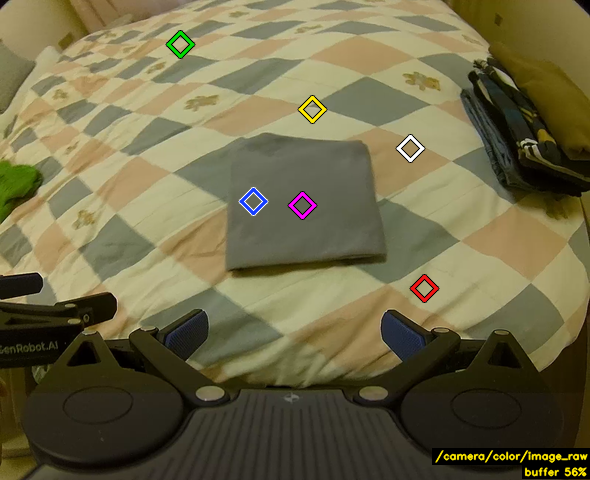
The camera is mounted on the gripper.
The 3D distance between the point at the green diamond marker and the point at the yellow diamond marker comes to 63.3 centimeters.
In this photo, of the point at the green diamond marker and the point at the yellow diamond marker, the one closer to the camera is the point at the yellow diamond marker.
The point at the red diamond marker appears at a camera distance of 33.3 centimeters.
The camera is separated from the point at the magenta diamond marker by 37.3 centimeters.
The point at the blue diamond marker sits 39.4 centimeters from the camera.
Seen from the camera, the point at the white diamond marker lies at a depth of 40.3 centimeters.
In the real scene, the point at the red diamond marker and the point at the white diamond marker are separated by 23.0 centimeters, point to point.
